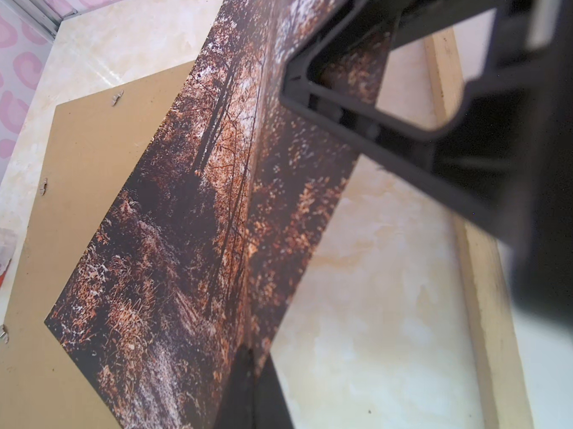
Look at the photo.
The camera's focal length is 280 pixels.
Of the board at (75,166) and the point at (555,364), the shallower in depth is the point at (555,364).
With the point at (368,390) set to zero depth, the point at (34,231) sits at eleven centimetres.
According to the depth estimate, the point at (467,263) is nineteen centimetres from the camera.
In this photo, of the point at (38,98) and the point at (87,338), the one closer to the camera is the point at (87,338).
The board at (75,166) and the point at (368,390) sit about thirty-seven centimetres from each other.
